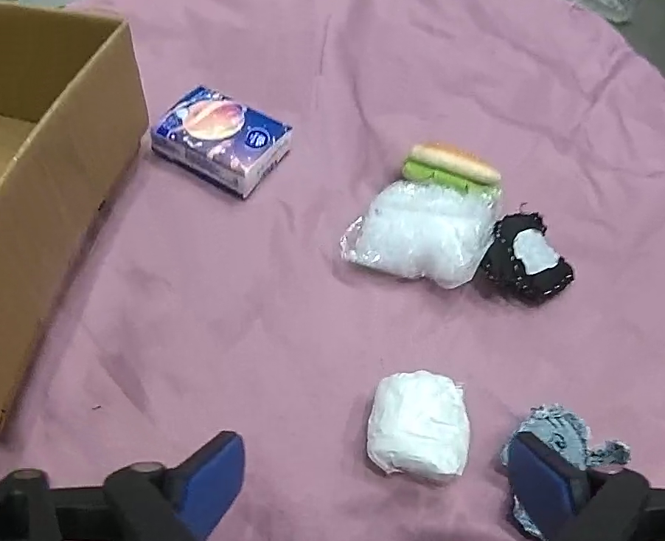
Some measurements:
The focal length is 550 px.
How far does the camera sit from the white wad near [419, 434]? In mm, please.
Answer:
220 mm
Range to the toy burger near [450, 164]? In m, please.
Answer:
0.315 m
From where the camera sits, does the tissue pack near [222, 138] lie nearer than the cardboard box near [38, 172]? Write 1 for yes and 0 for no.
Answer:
0
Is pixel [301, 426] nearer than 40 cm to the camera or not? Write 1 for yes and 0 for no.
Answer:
1
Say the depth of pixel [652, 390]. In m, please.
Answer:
0.278 m
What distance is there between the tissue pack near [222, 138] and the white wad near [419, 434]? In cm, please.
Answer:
19.7 cm
